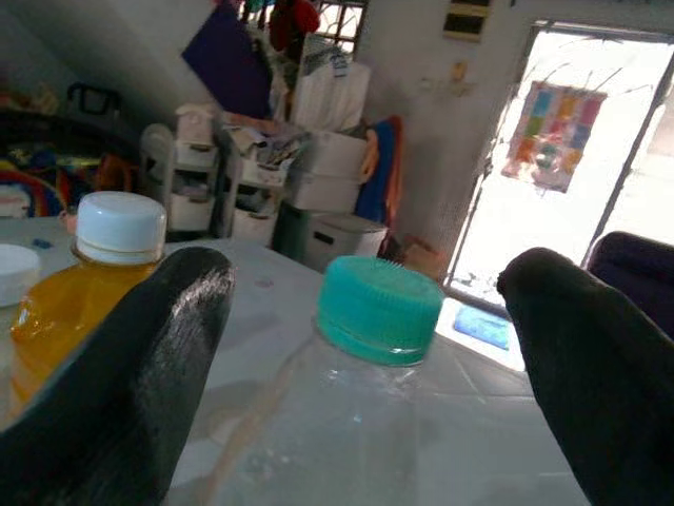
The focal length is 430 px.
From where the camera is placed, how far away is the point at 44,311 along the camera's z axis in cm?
16.6

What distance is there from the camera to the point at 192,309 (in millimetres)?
76

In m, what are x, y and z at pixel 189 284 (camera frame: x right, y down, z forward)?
(-0.027, 0.006, 0.077)

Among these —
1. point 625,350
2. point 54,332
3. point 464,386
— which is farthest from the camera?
point 464,386

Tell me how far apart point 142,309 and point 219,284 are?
25mm

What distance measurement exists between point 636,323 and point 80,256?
0.171 metres

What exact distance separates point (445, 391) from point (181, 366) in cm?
45.1

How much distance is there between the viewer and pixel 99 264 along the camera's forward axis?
15.9cm

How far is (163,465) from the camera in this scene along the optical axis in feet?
0.218

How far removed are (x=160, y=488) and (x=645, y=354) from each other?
7.7cm

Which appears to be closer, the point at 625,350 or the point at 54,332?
the point at 625,350

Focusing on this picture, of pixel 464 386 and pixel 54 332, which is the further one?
pixel 464 386

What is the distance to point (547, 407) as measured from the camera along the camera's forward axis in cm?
8.5

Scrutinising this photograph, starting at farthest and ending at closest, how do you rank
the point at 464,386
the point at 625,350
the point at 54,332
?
the point at 464,386, the point at 54,332, the point at 625,350

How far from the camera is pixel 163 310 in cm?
6.8

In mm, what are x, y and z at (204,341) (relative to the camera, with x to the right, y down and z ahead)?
(-26, 18, 82)

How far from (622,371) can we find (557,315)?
1.7 centimetres

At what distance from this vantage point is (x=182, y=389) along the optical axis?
0.234 ft

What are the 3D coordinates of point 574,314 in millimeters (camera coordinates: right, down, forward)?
(42, 12, 76)

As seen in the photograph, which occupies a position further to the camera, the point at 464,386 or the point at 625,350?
the point at 464,386

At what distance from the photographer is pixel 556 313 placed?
0.081m

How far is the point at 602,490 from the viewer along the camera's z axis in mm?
69
